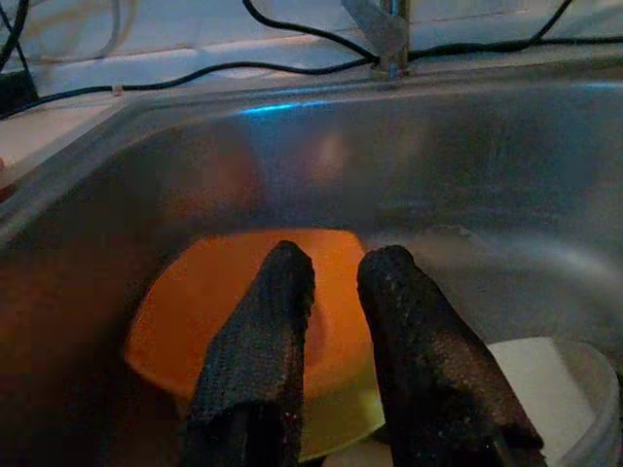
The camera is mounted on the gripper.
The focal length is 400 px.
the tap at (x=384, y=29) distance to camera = 32 centimeters
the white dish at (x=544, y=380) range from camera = 21 centimeters
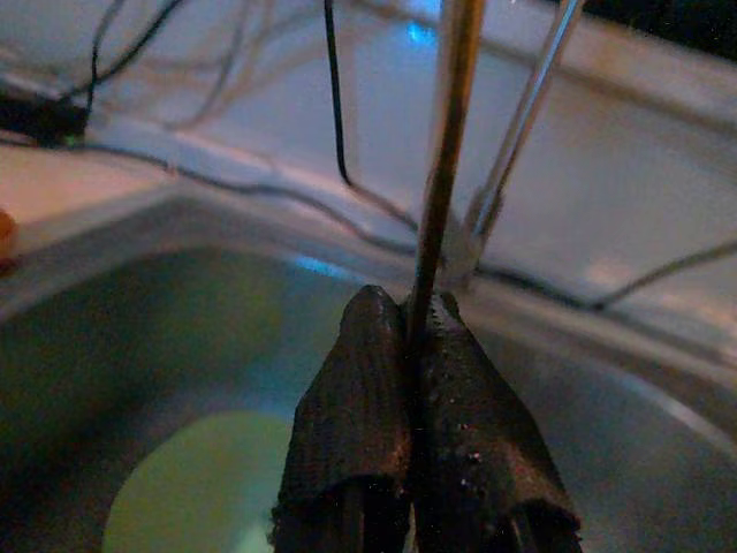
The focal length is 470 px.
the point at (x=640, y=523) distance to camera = 35 centimeters
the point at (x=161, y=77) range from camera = 43 centimeters
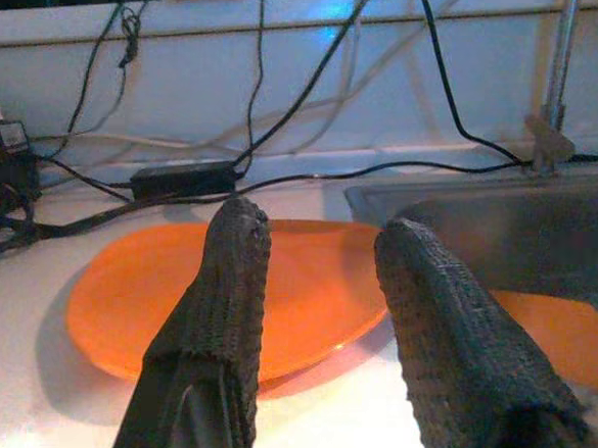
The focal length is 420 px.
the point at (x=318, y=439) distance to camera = 18 centimeters
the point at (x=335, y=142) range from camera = 56 centimeters
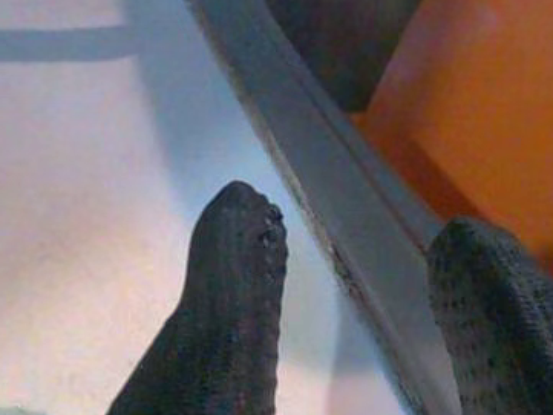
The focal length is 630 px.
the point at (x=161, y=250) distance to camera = 17 centimeters
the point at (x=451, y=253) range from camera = 9 centimeters
